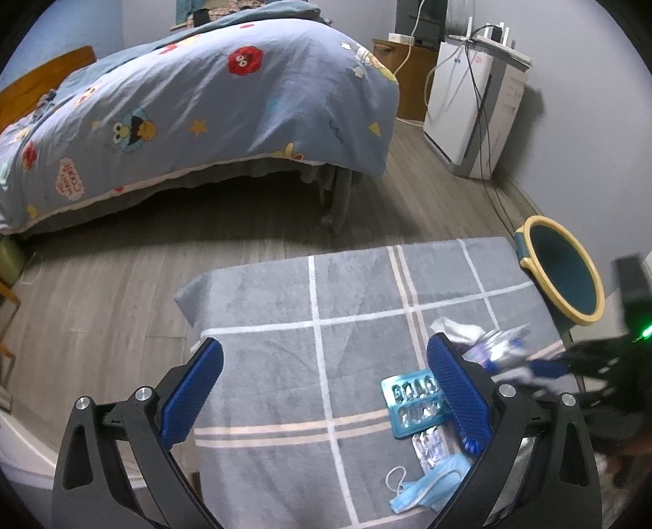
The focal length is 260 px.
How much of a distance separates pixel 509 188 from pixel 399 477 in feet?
3.855

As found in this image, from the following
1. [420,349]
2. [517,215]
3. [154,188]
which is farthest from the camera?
[517,215]

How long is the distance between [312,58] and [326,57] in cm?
2.9

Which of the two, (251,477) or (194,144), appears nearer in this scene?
(251,477)

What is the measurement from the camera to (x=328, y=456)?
202mm

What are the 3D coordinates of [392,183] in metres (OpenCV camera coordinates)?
(0.242, -0.295, 0.871)

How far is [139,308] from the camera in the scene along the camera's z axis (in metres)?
0.523

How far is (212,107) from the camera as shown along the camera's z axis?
44.6 centimetres

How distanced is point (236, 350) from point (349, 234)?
0.498 metres

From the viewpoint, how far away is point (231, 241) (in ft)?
2.186

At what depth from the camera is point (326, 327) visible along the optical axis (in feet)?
0.957

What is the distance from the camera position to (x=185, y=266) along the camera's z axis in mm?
611

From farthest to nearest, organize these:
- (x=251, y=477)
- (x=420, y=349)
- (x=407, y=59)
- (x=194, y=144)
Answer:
(x=407, y=59) → (x=194, y=144) → (x=420, y=349) → (x=251, y=477)

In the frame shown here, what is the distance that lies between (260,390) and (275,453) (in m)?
0.072

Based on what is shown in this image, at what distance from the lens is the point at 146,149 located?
476mm

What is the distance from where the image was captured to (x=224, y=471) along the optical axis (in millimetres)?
179

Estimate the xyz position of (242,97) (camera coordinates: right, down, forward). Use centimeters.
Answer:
(-18.0, -36.1, 44.3)

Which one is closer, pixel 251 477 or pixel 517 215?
pixel 251 477

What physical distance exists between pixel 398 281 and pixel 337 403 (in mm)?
177

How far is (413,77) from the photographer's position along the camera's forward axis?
3.622 feet

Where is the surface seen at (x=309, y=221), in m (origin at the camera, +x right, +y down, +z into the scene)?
(-0.047, -0.123, 0.724)

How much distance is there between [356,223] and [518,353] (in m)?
0.606
